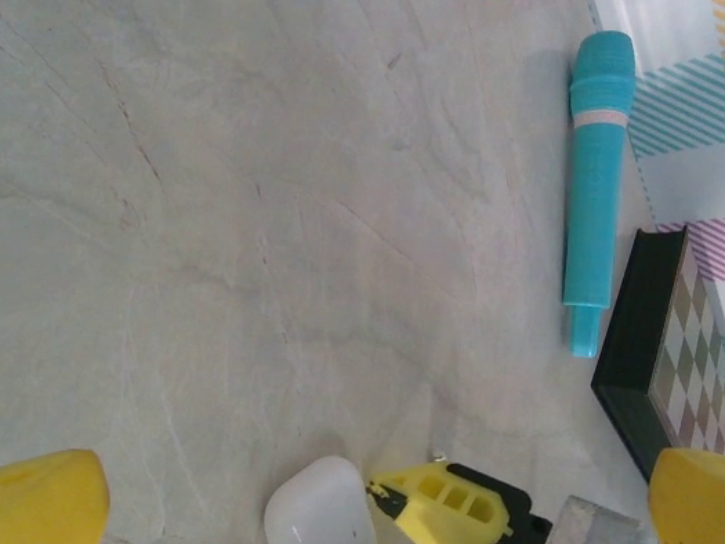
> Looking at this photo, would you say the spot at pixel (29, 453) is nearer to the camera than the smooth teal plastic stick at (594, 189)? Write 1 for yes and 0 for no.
1
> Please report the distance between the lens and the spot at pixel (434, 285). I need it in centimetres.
Roughly 28.9 cm from the viewpoint.
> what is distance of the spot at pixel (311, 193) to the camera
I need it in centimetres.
Looks like 23.1 cm.
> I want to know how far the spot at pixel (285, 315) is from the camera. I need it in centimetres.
It's roughly 22.0 cm from the lens.
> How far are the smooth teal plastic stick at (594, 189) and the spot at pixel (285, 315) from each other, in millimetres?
It comes to 266 mm.
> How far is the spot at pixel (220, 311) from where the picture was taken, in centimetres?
20.0 cm.
